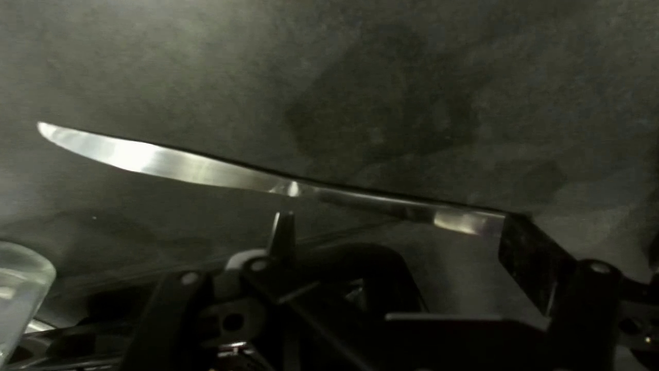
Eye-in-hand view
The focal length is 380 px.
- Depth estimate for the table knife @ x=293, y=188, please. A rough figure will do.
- 17 centimeters
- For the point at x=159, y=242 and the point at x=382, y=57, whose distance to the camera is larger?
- the point at x=159, y=242
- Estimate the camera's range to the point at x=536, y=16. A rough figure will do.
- 11 centimeters
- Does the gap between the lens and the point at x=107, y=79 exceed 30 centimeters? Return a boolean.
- false
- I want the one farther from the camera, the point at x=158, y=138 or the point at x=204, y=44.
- the point at x=158, y=138
